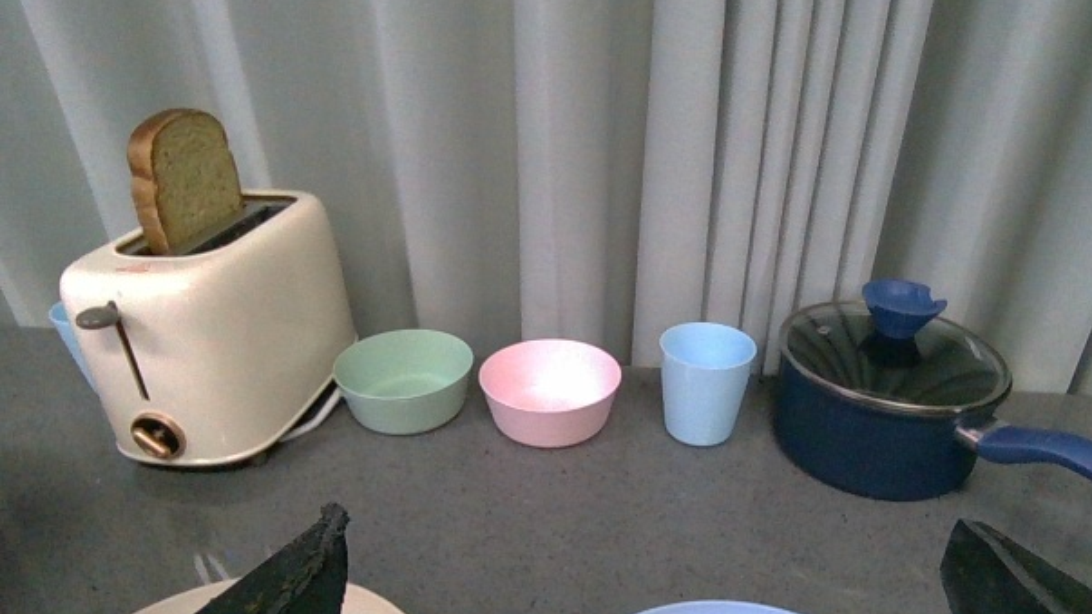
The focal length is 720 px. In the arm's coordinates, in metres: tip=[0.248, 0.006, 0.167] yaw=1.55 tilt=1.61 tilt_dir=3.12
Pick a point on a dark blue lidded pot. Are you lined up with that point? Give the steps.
Dark blue lidded pot: pixel (888, 397)
Where the gripper would land, going straight down: below the picture
Gap right in the picture ≈ 0.194 m
Gap up in the picture ≈ 0.349 m
Picture right, in the arm's axes = (cos(yaw), sin(yaw)) = (cos(1.55), sin(1.55)) = (0.021, 1.000)
Picture up, in the arm's axes = (-sin(yaw), cos(yaw)) = (-1.000, 0.021)
Move = gap right · picture right + gap up · picture up = 0.194 · (0.021, 1.000) + 0.349 · (-1.000, 0.021) = (-0.345, 0.201) m
Target = tip + move = (0.248, 0.006) + (-0.345, 0.201) = (-0.097, 0.207) m
Distance to move = √((-0.345)² + 0.201²) = 0.399 m
Lined up (within 0.02 m)? 0.399 ≥ 0.02, so no
